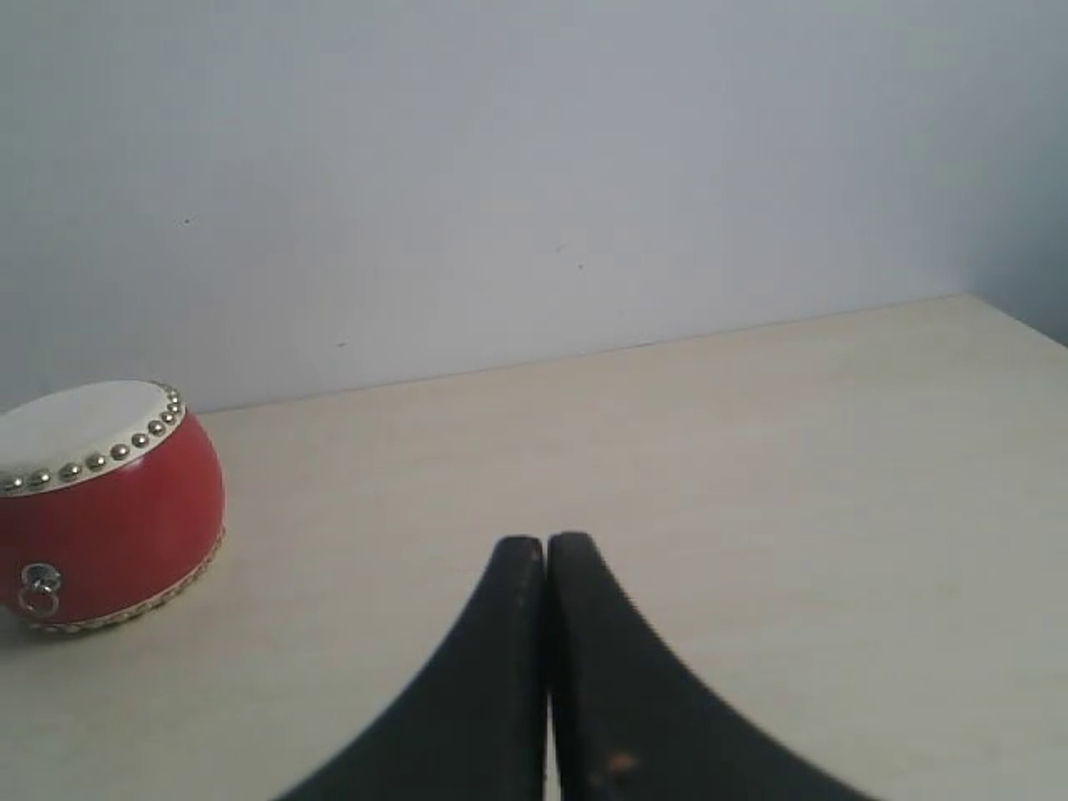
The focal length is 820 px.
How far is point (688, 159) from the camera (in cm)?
63.5
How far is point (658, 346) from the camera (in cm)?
70.8
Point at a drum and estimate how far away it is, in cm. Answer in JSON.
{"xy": [105, 501], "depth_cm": 42.8}
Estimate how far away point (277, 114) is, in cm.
58.5
